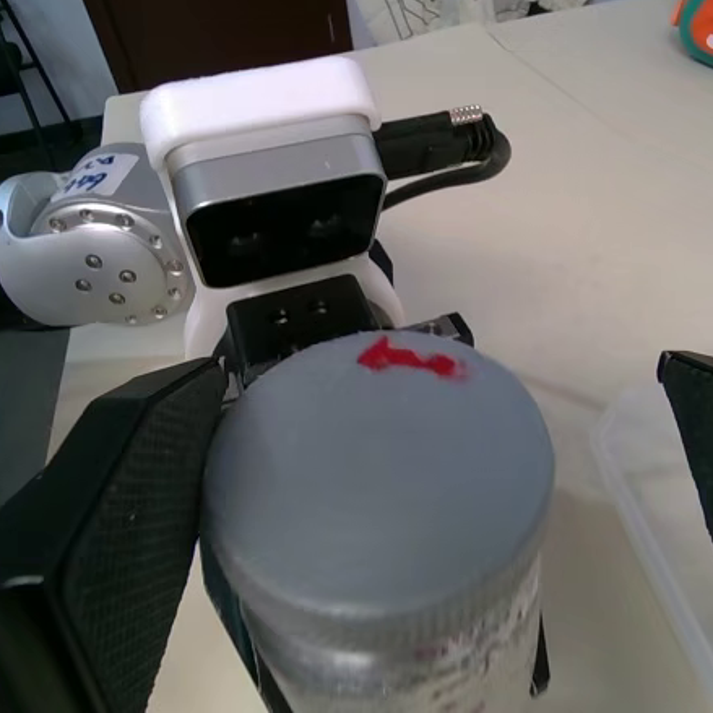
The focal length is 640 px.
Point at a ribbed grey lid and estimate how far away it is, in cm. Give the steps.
Location: (377, 497)
Opposite edges: (207, 472), (548, 498)
Size in the image = √((548 − 207)² + (498 − 472)²) = 342 px
Actual size ≈ 4.6 cm
Distance = focal length × actual size / size in the image = 640 × 4.6 / 342 = 8.6 cm
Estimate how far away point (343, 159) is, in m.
0.122
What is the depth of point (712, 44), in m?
0.519
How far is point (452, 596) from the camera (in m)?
0.071
